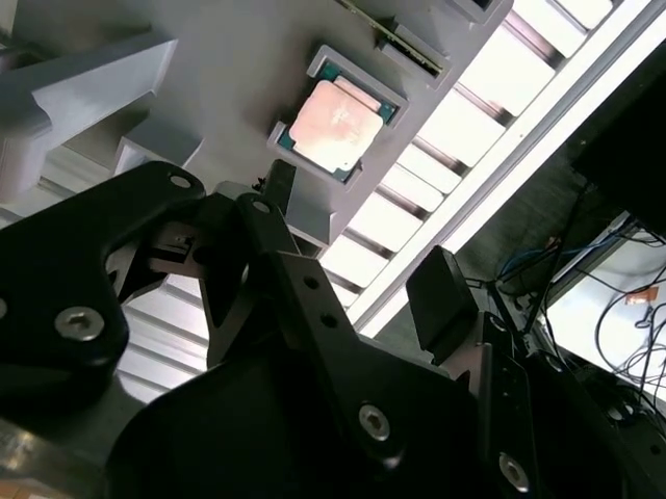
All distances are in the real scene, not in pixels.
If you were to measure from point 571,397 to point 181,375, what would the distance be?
1.155 feet

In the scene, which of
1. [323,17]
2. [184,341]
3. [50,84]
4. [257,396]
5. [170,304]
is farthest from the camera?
[184,341]

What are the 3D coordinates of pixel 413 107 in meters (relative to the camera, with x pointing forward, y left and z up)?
(0.238, -0.048, 0.081)

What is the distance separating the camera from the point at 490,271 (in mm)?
1365

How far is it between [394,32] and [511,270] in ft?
3.75

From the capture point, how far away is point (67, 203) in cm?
8.1

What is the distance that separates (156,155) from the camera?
0.708 feet

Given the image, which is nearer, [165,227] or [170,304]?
[165,227]

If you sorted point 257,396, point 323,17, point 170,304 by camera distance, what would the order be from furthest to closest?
point 170,304
point 323,17
point 257,396

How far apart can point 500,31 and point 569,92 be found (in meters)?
0.06

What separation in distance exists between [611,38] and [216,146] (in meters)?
0.23

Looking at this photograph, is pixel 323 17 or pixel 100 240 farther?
pixel 323 17

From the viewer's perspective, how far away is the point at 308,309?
3.10 inches

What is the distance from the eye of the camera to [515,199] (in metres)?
1.21

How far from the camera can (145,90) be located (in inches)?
8.68

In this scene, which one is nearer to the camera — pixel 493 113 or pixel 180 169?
pixel 180 169

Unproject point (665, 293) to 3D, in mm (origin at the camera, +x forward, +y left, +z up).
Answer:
(1225, -1004, -139)

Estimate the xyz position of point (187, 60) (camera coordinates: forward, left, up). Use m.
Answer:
(0.226, 0.079, 0.103)

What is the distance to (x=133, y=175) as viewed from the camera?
0.319 ft

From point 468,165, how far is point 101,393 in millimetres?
251

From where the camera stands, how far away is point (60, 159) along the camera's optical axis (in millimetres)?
265

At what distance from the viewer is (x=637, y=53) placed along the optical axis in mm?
228

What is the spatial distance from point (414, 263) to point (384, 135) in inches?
4.19
